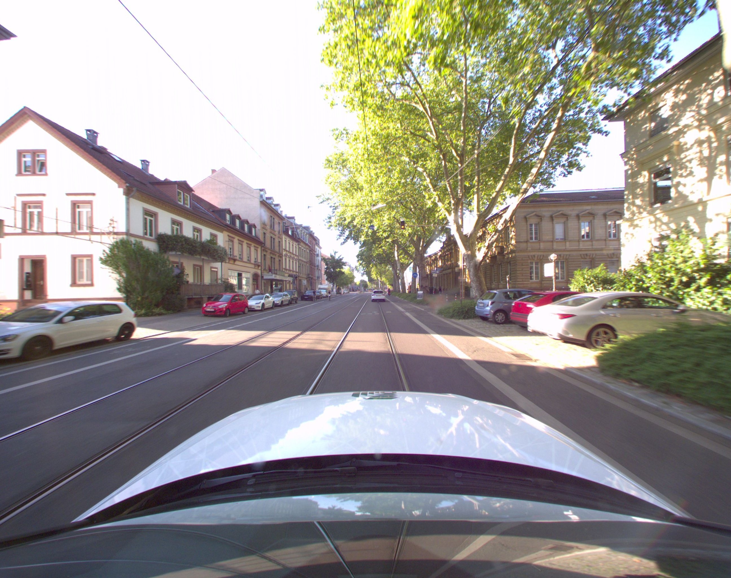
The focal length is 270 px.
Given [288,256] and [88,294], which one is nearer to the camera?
[88,294]

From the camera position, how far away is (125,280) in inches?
651

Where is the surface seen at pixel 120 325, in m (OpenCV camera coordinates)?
(-8.97, 1.35, 9.81)

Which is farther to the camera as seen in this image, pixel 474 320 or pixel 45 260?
pixel 45 260

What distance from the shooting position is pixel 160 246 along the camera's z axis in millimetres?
19999

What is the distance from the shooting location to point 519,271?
2979 cm

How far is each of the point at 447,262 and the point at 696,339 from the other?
177ft

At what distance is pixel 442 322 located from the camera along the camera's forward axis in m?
12.8

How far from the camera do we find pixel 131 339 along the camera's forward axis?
33.7ft

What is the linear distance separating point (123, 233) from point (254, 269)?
20.1m

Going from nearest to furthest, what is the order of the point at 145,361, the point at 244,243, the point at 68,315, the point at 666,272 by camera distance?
the point at 145,361, the point at 68,315, the point at 666,272, the point at 244,243

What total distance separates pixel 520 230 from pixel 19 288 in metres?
40.9

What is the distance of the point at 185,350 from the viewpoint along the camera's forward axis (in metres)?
7.19

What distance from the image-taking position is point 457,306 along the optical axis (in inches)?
579

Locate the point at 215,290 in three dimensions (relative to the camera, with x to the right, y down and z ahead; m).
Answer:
(-14.12, 0.28, 24.91)

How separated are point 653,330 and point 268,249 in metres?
43.7

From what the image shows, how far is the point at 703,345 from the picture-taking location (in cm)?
419

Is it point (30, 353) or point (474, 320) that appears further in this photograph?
point (474, 320)

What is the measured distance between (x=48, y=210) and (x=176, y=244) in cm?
684

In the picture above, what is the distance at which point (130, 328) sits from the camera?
10222 mm

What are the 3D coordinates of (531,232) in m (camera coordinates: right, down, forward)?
(21.86, -7.29, 37.10)

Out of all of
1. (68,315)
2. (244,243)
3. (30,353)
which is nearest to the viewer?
(30,353)

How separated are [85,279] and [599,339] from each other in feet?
85.4
